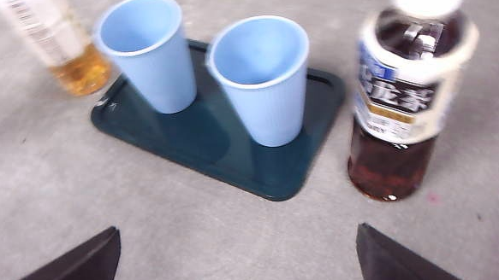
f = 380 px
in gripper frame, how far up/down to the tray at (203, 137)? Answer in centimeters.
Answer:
7.0 centimeters down
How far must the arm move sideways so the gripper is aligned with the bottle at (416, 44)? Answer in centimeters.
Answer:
9.5 centimeters right
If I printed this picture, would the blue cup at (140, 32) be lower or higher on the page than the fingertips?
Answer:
Higher
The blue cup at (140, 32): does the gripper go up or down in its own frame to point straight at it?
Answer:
Up
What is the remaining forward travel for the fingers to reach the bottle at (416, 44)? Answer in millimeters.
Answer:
Approx. 108 millimeters
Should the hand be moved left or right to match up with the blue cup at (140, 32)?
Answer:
Left
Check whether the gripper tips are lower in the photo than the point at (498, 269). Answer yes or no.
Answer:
No
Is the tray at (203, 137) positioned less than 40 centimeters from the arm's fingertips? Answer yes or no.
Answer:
Yes
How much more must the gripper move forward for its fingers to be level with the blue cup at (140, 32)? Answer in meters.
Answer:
Approx. 0.322 meters
